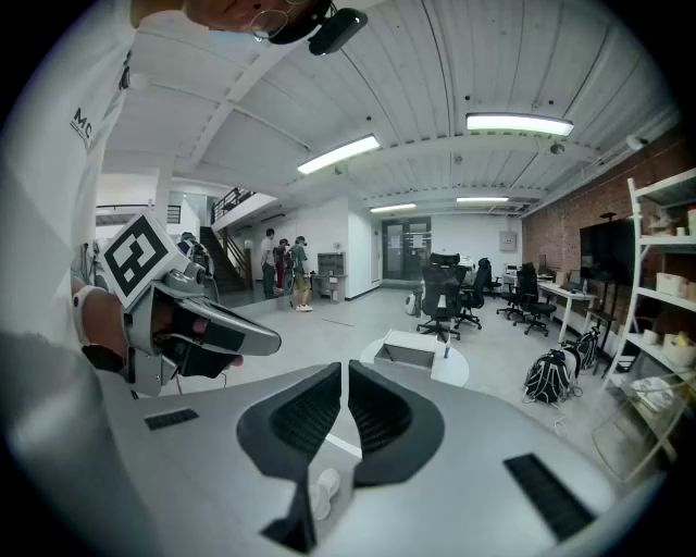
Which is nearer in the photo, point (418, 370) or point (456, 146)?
point (418, 370)

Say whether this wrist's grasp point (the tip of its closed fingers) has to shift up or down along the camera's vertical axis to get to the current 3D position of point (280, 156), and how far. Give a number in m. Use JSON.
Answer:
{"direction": "up", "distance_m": 2.019}

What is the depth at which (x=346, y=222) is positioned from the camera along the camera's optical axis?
12.762 ft

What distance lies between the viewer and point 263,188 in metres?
2.733

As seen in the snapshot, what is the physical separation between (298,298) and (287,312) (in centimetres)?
38.7

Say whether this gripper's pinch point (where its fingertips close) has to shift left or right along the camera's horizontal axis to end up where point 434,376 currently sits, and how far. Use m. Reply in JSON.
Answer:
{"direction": "right", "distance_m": 0.353}

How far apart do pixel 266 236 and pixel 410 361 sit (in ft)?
11.968

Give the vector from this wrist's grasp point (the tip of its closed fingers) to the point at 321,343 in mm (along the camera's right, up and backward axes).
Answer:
(-334, -748, -1999)

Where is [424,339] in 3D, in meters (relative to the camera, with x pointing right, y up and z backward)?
(0.366, -0.269, -0.714)

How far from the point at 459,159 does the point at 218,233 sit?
8.033m

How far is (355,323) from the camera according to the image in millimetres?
2737

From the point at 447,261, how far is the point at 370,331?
4.827 ft

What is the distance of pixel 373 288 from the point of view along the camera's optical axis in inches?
217.23

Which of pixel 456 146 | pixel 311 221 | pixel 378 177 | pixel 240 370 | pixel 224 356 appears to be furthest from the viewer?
pixel 311 221

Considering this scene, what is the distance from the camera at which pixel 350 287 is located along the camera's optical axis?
415.5cm

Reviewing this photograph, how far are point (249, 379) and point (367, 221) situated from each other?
183.29 inches

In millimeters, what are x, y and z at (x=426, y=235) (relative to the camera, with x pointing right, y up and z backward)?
(2729, 1626, -5198)

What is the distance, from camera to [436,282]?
183.5 centimetres

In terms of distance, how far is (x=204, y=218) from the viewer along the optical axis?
6217 millimetres

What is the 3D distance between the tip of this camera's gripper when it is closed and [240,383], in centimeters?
176.4

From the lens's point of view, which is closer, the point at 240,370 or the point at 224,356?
the point at 224,356

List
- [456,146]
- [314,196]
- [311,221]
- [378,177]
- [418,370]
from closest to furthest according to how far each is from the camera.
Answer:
[418,370]
[456,146]
[378,177]
[314,196]
[311,221]

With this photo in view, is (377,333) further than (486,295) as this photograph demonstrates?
No

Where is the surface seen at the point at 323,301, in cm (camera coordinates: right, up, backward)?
(-59.0, -47.5, -409.1)

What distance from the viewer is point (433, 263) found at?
1.762m

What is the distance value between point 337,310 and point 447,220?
14.897 ft

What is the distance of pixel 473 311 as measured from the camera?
9.680 ft
